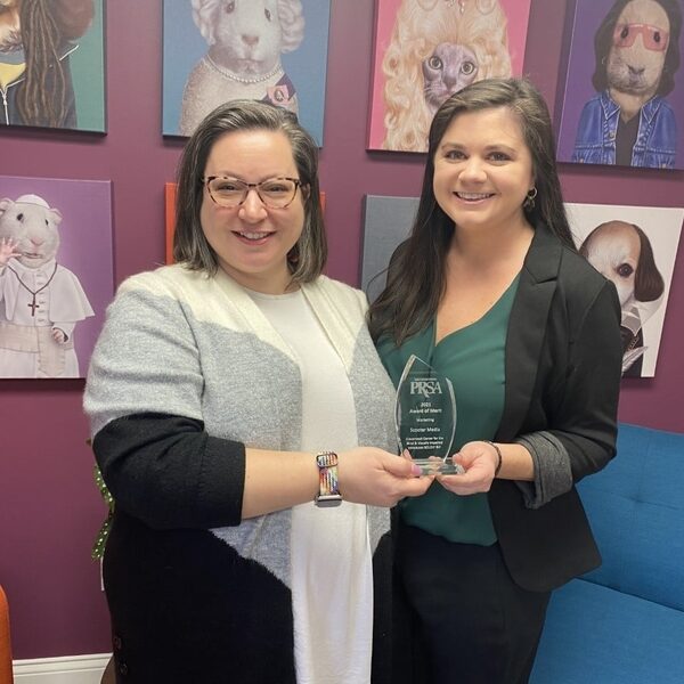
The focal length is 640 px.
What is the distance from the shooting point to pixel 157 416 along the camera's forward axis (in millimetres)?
984

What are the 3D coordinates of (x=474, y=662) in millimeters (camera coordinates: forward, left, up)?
(1299, -270, -653)

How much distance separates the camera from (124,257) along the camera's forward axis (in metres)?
1.76

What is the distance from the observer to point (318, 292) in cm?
129

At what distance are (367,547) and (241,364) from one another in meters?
0.43

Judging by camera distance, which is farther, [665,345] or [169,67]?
[665,345]

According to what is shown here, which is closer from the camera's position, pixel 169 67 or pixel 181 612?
pixel 181 612

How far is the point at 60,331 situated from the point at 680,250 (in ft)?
6.25

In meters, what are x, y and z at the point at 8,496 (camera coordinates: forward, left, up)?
(1.85, 0.96, -0.45)

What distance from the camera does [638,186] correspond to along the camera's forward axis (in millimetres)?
1964

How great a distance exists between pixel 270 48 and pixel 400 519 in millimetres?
1232

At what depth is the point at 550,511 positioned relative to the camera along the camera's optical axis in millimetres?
1291

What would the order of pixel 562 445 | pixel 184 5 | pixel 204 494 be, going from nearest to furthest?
pixel 204 494
pixel 562 445
pixel 184 5

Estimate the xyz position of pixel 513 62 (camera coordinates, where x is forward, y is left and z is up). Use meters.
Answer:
(1.79, -0.48, 0.78)

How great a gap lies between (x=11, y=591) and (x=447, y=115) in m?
1.83

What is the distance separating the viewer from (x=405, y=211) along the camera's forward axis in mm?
1825

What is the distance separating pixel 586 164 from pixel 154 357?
4.86ft

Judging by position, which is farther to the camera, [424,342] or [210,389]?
[424,342]

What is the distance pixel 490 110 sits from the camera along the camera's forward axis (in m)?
1.20

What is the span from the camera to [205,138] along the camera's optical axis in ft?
3.67

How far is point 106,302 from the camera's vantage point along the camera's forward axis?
1766 mm

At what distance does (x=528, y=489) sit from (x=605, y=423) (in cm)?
20

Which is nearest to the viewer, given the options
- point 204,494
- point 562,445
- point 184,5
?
point 204,494
